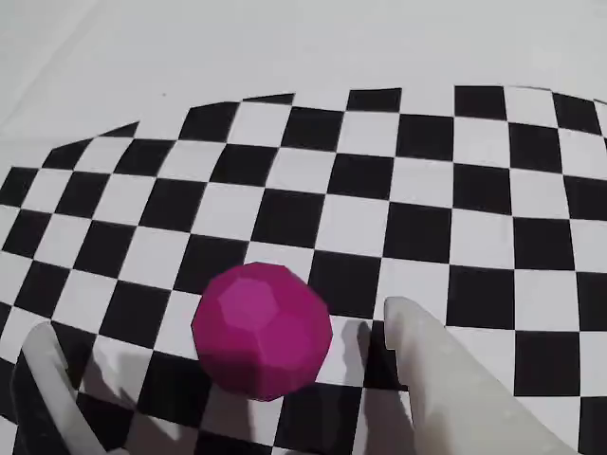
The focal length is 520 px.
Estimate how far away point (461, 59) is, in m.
0.200
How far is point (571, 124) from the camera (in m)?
0.176
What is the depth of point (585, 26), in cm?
21.6
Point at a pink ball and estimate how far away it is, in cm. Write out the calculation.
Pixel: (262, 332)
Edge pixels: (197, 309), (326, 352)
Apparent size = √((326 - 197)² + (352 - 309)²) = 136 px
Actual size ≈ 3.1 cm
Distance = focal length × actual size / apparent size = 520 × 3.1 / 136 = 11.9 cm
